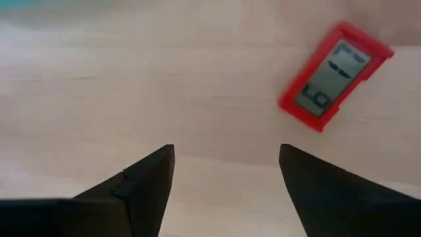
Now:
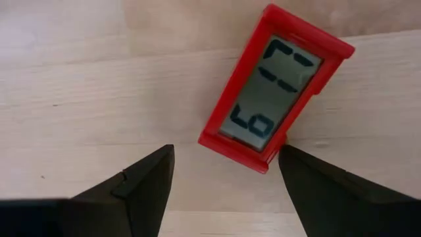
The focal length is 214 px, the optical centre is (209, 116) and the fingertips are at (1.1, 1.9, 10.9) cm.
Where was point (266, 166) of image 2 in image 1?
[321, 128]
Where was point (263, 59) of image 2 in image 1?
[331, 54]
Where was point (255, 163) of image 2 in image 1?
[314, 125]
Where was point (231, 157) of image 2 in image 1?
[299, 119]
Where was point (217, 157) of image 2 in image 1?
[285, 119]
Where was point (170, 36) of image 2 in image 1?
[267, 35]
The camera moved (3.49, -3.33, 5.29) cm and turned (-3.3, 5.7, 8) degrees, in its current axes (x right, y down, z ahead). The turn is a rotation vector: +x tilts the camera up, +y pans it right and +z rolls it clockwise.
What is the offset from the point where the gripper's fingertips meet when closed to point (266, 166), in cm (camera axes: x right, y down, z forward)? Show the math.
Same point in image 1: (321, 128)
Lens distortion: small
With the camera's turn undone = (321, 128) rotated by (3.3, -5.7, -8) degrees = (295, 102)
Shift in y = 102 - 166 = -64 px
Pixels from centre = 102 - 116 = -14 px
Depth = (focal length × move down - pixels from centre × move ahead) / shift = (214 × (-3.33) - (-14) × 5.29) / (-64) = (-712.62 - (-74.06)) / (-64) = -638.56 / (-64) = 10.0 cm
Right of the camera = (x - centre x) × depth / focal length = (266 - 209) × 10.0 / 214 = 2.7 cm
Down from the camera = (y - centre y) × depth / focal length = (166 - 116) × 10.0 / 214 = 2.3 cm
From the fingertips = (right, down, depth) - fingertips = (2.7, 2.3, 10.0) - (1.1, 1.9, 10.9) = (1.6, 0.4, -0.9) cm
Would closing now pinch that exact spot? yes
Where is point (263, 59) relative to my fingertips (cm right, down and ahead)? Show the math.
Same point in image 1: (331, 54)
Lens distortion: small
With the camera's turn undone = (331, 54) rotated by (3.3, -5.7, -8) degrees = (296, 29)
Shift in x = 296 - 263 = 33 px
Pixels from centre = 296 - 209 = 87 px
Depth = (focal length × move right - pixels from centre × move ahead) / shift = (214 × 3.49 - 87 × 5.29) / 33 = (746.86 - 460.23) / 33 = 286.63 / 33 = 8.7 cm
Right of the camera = (x - centre x) × depth / focal length = (263 - 209) × 8.7 / 214 = 2.2 cm
Down from the camera = (y - centre y) × depth / focal length = (59 - 116) × 8.7 / 214 = -2.3 cm
From the fingertips = (right, down, depth) - fingertips = (2.2, -2.3, 8.7) - (1.1, 1.9, 10.9) = (1.1, -4.2, -2.2) cm
Would closing now pinch that exact spot? no
